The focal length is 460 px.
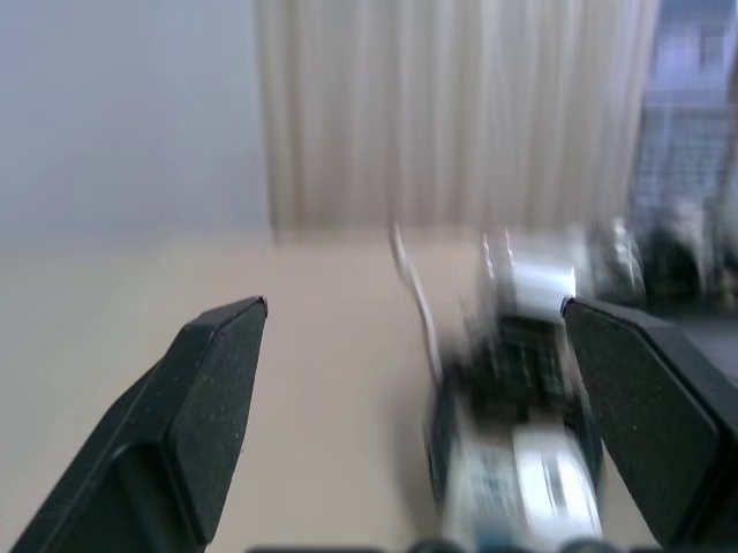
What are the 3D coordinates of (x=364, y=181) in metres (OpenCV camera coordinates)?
(-0.013, -0.271, 1.281)

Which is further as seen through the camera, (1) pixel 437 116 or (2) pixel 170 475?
(1) pixel 437 116

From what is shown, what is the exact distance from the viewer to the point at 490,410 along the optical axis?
254mm

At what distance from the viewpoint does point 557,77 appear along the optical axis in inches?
49.29

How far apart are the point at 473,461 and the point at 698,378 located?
0.588ft

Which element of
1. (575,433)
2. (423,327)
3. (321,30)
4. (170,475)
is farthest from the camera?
(321,30)

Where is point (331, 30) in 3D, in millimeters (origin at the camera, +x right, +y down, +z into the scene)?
(-93, -602, 1094)

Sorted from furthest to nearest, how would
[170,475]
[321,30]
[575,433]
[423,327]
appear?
[321,30] → [423,327] → [575,433] → [170,475]

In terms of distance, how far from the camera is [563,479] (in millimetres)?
217

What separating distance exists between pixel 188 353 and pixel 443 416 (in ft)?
0.667

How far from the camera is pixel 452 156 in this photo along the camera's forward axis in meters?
1.285

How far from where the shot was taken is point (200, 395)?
6.7 centimetres

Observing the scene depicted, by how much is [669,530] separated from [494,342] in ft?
0.639

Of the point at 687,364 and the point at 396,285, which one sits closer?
the point at 687,364

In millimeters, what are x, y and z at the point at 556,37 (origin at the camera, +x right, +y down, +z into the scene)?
(500, -644, 1200)

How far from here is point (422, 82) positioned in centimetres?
119.1

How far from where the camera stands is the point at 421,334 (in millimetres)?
474

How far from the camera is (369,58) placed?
1.143 m

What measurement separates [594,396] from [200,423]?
2.98 inches

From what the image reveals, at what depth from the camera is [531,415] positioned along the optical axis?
9.87 inches

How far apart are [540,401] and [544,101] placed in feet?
4.036

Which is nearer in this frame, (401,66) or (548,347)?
(548,347)

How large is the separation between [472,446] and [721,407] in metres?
0.188
